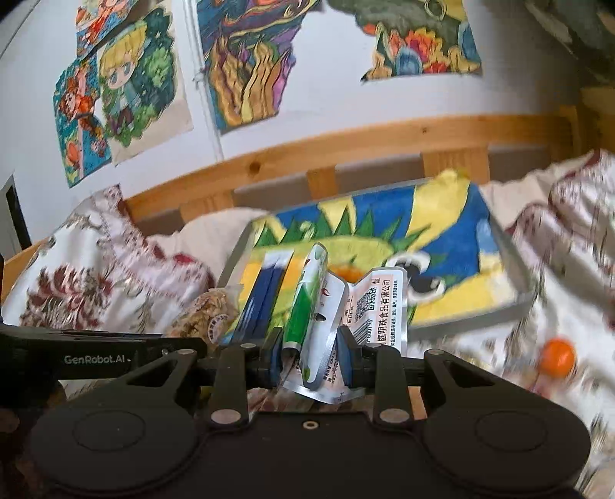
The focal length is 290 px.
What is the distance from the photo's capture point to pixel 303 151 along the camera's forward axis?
438 millimetres

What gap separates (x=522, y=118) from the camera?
0.339 m

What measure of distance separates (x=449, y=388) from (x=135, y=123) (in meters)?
0.724

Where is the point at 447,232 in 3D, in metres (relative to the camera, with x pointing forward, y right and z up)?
(0.342, 0.177, 0.041)

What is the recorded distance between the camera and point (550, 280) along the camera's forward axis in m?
0.223

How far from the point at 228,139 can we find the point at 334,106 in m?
0.213

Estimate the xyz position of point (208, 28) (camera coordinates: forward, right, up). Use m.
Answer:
(0.407, -0.208, 0.480)

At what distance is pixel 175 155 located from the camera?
53.8 centimetres

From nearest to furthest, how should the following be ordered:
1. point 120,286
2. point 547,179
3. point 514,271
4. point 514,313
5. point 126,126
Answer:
1. point 514,313
2. point 514,271
3. point 547,179
4. point 120,286
5. point 126,126

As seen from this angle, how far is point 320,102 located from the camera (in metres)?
0.458

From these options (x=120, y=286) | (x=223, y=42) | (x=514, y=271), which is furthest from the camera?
(x=223, y=42)

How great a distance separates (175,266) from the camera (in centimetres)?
40.2

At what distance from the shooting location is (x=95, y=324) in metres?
0.328

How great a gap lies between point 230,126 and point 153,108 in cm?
20.4

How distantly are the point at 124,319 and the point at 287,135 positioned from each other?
0.412m

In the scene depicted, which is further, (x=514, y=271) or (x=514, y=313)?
(x=514, y=271)

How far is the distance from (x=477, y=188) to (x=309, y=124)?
31.0 cm

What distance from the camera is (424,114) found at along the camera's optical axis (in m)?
0.432

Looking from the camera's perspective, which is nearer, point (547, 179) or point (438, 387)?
point (438, 387)

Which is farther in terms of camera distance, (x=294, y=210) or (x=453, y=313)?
(x=294, y=210)

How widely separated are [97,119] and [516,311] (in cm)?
89.8

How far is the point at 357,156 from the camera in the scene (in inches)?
16.78

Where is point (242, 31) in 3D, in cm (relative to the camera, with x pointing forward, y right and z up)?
(40.8, -13.2, 45.1)
